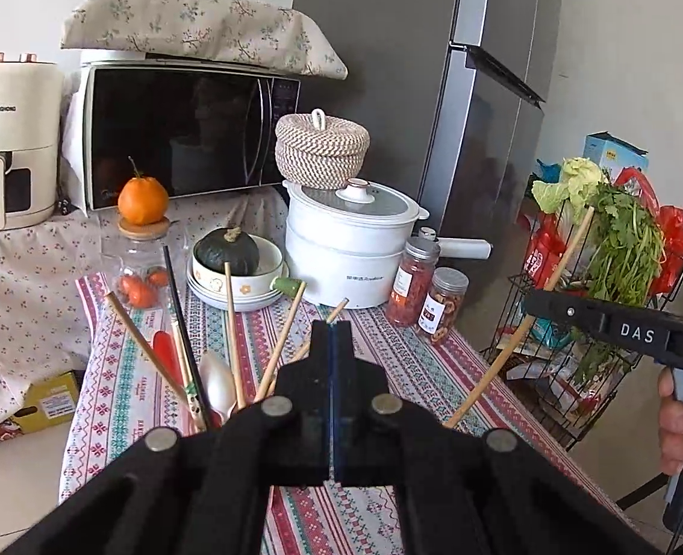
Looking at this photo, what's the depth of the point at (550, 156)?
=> 247.2 centimetres
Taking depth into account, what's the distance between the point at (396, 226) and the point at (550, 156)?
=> 261.4 centimetres
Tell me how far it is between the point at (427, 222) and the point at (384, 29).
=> 47.1 centimetres
